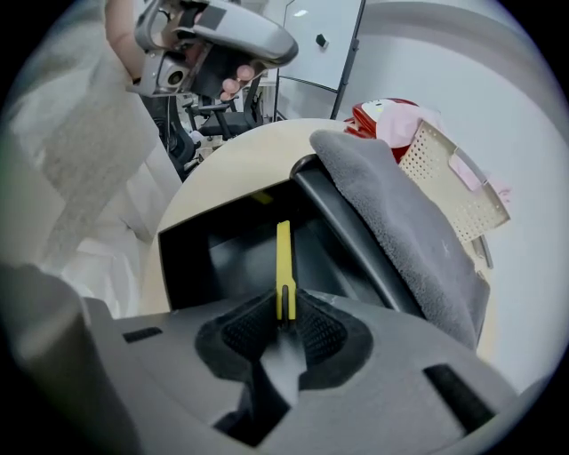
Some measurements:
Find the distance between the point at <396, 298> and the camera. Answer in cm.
roughly 6.6 centimetres
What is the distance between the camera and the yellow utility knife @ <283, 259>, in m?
roughly 0.125 metres
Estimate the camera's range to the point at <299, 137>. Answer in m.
roughly 0.293 metres
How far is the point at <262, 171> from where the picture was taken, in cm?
roughly 21.0 centimetres
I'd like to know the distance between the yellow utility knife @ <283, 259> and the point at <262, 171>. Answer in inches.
roughly 5.9 inches
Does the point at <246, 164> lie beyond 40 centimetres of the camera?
no
